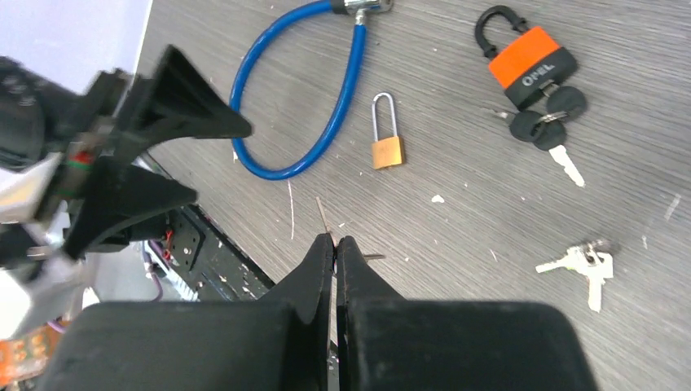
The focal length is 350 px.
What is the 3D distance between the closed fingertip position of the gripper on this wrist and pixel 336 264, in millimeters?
36

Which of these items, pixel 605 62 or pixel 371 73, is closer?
pixel 605 62

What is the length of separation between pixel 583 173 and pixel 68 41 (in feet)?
2.573

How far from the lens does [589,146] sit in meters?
0.246

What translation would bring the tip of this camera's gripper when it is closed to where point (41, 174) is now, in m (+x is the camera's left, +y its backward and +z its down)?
(0.147, -0.025, -0.031)

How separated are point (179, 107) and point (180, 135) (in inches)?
0.91

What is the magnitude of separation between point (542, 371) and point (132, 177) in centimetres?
31.1

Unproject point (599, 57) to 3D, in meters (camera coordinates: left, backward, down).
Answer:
(-0.179, -0.242, -0.099)

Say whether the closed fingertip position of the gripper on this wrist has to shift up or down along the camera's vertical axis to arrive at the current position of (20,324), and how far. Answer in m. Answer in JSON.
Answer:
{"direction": "down", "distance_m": 0.034}

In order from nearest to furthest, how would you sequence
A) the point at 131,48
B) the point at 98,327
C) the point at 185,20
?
the point at 98,327
the point at 185,20
the point at 131,48

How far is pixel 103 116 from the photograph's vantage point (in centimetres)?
19.7

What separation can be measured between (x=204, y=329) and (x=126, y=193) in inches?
10.96

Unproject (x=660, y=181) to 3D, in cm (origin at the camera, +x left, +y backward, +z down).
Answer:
(-20.6, -22.5, -1.2)

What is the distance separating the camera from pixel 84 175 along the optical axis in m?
0.177

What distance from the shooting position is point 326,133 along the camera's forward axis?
1.198 feet

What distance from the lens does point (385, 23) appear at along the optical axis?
1.104 ft

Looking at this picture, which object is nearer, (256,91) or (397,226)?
(397,226)

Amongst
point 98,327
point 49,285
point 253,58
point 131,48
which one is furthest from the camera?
point 131,48

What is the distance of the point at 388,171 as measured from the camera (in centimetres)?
33.7

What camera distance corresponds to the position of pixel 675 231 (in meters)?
0.222

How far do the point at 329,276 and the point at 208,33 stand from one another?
0.511 meters

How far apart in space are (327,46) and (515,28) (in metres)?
0.188

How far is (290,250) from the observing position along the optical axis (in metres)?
0.412

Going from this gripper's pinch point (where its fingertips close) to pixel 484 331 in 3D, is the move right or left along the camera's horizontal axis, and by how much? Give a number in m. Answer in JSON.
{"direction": "right", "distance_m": 0.016}

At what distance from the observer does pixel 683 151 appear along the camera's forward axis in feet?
0.719

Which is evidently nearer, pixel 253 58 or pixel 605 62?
pixel 605 62

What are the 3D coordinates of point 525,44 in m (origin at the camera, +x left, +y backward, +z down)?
(-0.132, -0.251, -0.112)
